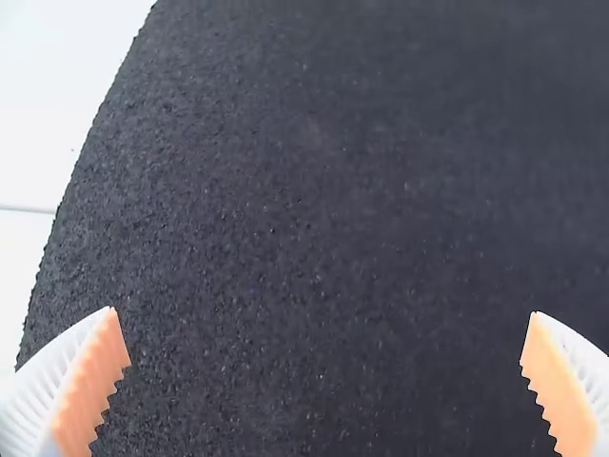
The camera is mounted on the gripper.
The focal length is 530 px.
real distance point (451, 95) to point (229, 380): 19.4 centimetres.
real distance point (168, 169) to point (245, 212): 4.7 centimetres.
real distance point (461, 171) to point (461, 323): 8.1 centimetres.
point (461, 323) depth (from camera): 21.3 centimetres.
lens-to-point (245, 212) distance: 23.4 centimetres.
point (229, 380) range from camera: 19.6 centimetres.
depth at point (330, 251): 22.7 centimetres.
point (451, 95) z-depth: 28.1 centimetres.
